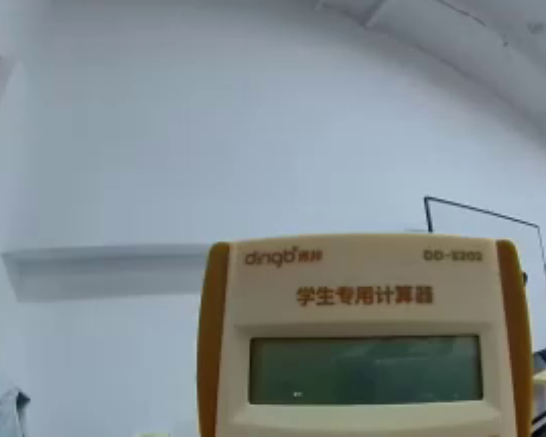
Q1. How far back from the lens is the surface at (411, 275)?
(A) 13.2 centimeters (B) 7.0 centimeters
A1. (B)

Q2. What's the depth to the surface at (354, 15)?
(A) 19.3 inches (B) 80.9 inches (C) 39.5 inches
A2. (B)

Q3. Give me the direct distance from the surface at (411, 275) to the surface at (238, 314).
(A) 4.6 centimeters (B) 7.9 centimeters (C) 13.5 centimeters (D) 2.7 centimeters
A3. (A)

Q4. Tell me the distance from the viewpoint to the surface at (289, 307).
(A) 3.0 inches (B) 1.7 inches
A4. (A)

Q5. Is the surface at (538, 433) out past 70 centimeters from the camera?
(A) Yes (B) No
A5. (A)

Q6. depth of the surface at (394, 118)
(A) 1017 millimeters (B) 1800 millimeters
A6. (B)

